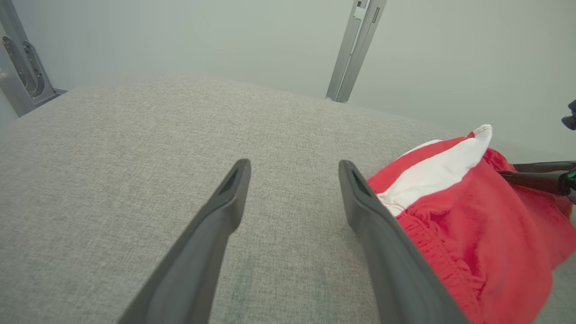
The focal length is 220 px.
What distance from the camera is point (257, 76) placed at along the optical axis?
671 millimetres

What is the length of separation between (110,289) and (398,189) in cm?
21.0

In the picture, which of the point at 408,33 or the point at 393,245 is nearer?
the point at 393,245

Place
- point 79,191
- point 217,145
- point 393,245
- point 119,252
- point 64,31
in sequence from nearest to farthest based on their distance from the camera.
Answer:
point 393,245, point 119,252, point 79,191, point 217,145, point 64,31

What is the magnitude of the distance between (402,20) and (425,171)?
1.683ft

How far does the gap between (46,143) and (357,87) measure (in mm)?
666

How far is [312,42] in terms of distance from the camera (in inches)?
23.41

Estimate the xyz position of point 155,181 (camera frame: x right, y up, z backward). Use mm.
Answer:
(-113, -23, -184)

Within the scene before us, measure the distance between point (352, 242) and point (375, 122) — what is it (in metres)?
0.216

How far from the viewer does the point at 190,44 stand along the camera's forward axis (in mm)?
632

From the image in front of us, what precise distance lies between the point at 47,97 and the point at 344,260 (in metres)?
1.147

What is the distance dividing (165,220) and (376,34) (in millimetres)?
631

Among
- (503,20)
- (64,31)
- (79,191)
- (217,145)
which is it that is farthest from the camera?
(64,31)

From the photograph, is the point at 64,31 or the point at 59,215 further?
the point at 64,31

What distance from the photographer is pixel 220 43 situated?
2.043 feet

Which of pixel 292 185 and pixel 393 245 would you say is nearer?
pixel 393 245

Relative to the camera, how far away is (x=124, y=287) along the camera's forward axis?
0.415 ft

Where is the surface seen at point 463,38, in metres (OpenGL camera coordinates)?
(0.453, 0.297, -0.544)

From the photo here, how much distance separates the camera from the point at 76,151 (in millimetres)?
198

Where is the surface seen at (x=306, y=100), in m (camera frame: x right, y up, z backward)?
(0.029, 0.087, -0.354)

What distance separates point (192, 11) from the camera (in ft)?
1.896

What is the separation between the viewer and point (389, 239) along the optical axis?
0.218ft

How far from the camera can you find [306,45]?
1.975 feet
